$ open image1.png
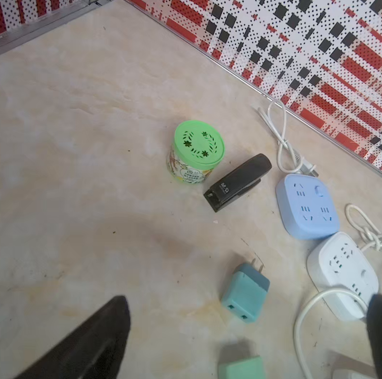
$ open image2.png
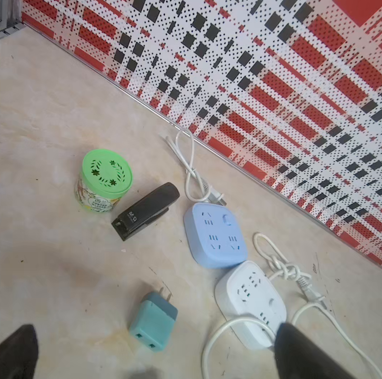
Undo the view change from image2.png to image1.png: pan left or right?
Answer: right
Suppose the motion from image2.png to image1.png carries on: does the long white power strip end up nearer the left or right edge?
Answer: right
